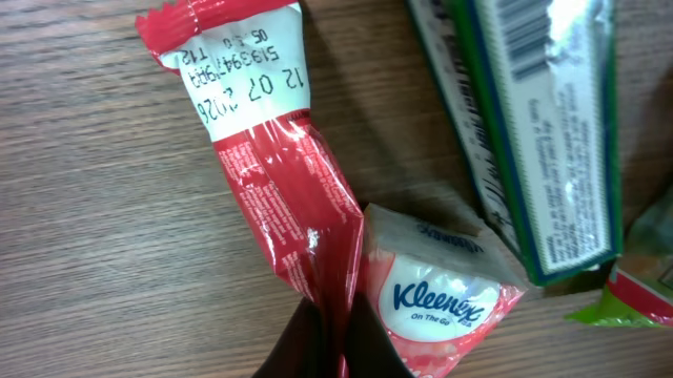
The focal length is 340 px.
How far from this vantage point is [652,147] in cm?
11.4

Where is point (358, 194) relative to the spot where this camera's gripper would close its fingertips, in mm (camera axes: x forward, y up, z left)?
(13, 32, -7)

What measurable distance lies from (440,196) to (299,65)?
0.211 feet

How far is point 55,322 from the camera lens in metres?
0.120

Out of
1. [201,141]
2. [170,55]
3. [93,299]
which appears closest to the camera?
[170,55]

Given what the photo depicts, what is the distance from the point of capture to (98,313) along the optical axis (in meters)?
0.120

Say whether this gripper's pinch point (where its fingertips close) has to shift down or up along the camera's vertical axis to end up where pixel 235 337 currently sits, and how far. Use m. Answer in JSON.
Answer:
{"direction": "down", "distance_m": 0.026}

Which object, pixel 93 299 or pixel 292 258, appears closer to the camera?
pixel 292 258

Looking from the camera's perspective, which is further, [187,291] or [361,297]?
[187,291]

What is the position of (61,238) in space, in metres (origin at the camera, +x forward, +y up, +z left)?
(0.103, -0.015, 0.084)

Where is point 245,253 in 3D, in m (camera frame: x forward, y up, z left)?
(0.115, -0.022, 0.031)

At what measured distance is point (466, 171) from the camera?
0.109 meters

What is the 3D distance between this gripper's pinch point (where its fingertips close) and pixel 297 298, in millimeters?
38

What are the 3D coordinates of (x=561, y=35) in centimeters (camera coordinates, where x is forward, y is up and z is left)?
(5.8, 2.7, -3.8)

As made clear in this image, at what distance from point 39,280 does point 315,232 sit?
0.097m

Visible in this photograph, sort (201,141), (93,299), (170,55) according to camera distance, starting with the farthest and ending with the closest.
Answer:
(93,299), (201,141), (170,55)

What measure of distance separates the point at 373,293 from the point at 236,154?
0.051 m

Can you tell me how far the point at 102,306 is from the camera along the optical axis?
11.9 cm

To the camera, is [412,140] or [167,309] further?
[167,309]

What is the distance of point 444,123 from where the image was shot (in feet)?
0.328

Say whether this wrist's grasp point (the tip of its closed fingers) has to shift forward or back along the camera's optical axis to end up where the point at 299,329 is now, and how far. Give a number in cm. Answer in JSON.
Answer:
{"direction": "back", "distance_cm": 2.4}

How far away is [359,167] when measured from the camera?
0.103 metres

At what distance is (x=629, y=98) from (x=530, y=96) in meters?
0.067

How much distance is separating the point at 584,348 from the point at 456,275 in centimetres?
14.2

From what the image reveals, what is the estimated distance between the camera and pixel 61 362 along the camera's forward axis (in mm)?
131

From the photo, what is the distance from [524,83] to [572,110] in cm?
1.3

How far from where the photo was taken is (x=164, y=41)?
0.237ft
